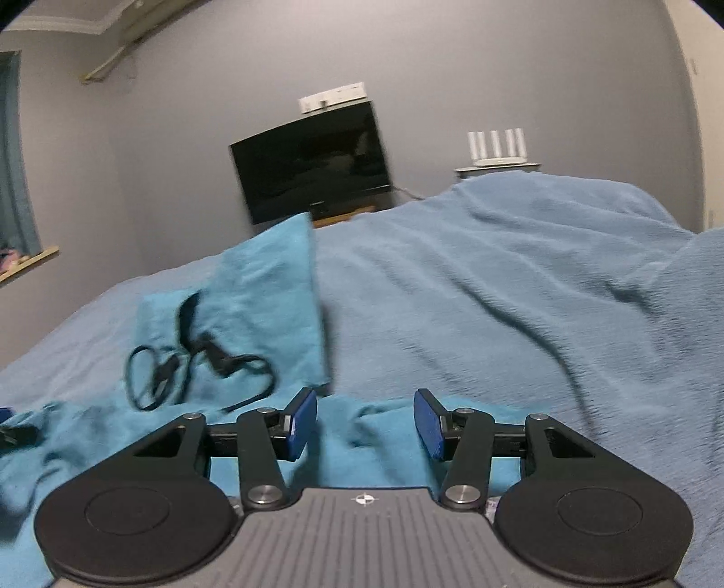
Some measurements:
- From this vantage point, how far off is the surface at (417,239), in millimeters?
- about 577 millimeters
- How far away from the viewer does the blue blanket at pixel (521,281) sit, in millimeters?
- about 376 millimeters
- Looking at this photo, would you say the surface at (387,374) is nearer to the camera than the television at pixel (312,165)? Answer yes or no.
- yes
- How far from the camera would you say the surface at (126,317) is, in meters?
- about 0.654 meters
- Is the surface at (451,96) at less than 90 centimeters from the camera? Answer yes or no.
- no
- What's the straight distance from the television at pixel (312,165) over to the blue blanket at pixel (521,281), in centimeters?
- about 137.6 centimeters
